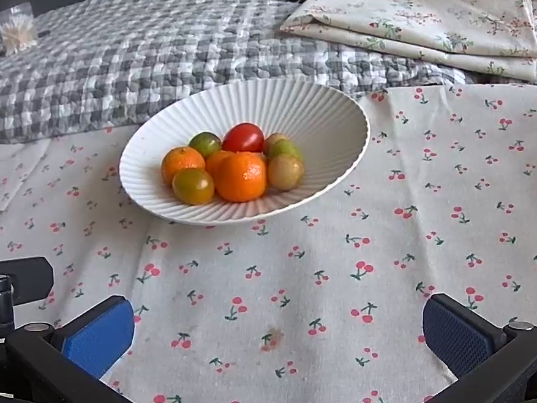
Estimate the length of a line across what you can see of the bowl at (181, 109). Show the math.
Physical size ≈ 21.4 cm
Edges: (118, 171), (369, 131)
Size in pixels = √((369 - 118)² + (171 - 131)²) = 254 px
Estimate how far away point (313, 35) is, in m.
0.51
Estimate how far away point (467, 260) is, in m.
0.30
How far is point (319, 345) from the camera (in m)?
0.26
